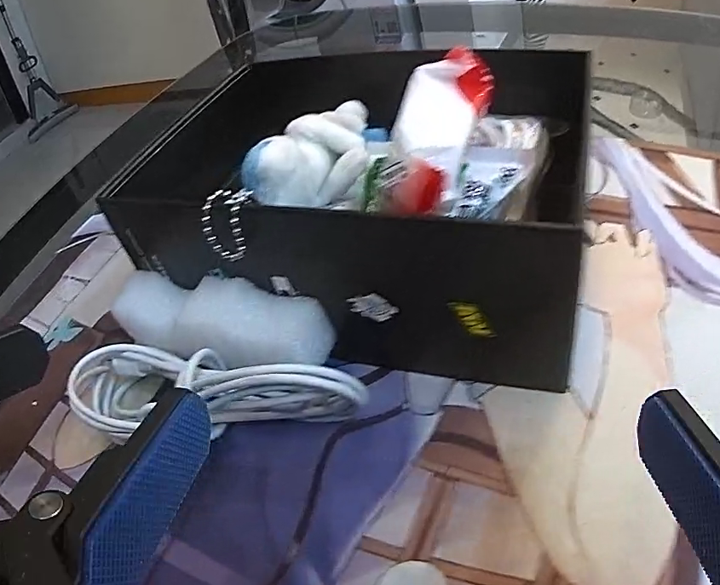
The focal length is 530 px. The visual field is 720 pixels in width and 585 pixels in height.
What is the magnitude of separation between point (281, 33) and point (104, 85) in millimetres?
1688

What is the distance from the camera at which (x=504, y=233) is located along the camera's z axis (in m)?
0.127

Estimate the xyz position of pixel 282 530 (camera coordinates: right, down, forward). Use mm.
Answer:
(-27, 79, 159)

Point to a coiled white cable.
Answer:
(221,385)

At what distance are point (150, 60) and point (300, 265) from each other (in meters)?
1.833

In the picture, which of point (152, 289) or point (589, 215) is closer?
point (152, 289)

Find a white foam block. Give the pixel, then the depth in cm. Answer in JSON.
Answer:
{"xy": [230, 321], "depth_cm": 17.6}

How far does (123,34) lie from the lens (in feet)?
5.211

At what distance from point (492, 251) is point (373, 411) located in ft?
0.260

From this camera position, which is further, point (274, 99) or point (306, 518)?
point (274, 99)

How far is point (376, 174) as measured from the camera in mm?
204

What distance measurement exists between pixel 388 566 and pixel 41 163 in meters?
2.042

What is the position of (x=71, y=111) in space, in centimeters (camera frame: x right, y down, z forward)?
(-130.7, -75.7, 196.5)

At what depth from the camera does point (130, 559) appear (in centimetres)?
7.5

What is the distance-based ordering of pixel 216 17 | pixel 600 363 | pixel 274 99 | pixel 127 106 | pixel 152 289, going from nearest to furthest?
pixel 600 363 → pixel 152 289 → pixel 274 99 → pixel 216 17 → pixel 127 106

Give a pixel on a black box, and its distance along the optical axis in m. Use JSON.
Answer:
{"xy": [400, 274], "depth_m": 0.152}

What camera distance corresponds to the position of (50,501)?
72 millimetres

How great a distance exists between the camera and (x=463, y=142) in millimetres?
141

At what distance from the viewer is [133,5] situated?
1469 millimetres

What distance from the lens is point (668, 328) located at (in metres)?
0.173
